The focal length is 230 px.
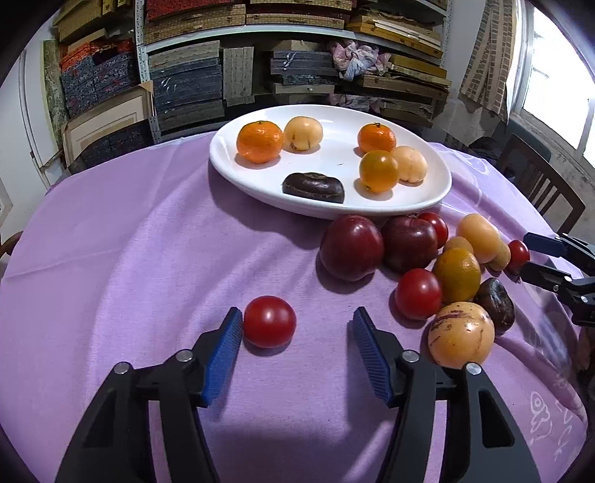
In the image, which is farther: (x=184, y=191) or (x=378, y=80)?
(x=378, y=80)

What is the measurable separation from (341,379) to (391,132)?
25.3 centimetres

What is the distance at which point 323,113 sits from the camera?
0.972 ft

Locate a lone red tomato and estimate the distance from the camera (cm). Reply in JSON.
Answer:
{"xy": [270, 321], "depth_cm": 10.6}

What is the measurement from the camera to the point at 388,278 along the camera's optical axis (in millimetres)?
147

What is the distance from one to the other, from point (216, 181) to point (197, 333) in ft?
0.474

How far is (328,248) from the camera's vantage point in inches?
5.16

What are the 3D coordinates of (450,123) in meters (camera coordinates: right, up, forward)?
(1.124, 0.958, 1.220)

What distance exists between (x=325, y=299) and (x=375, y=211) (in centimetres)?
6.3

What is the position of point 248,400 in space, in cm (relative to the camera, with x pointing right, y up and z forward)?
(-2.5, -7.5, 9.6)

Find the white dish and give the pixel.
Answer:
[435, 193]

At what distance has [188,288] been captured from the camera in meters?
0.132

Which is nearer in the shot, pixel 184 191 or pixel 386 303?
pixel 386 303

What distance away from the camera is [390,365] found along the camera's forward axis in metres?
0.072

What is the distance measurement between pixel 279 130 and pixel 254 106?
3.903 feet

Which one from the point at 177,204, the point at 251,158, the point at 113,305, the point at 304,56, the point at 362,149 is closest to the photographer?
the point at 113,305

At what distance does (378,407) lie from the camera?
9.6 cm

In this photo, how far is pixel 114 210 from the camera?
18.7cm

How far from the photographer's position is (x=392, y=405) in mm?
61
